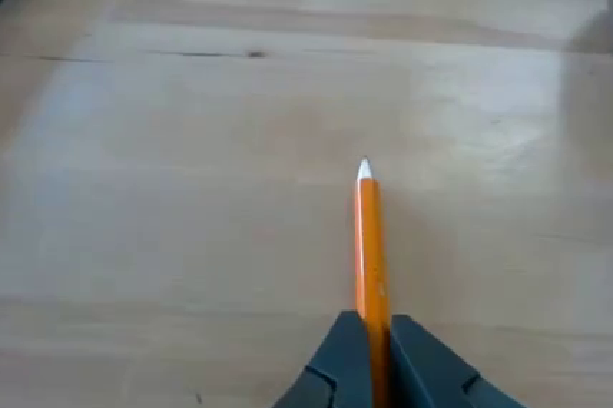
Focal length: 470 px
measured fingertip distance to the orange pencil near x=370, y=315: 14 millimeters.
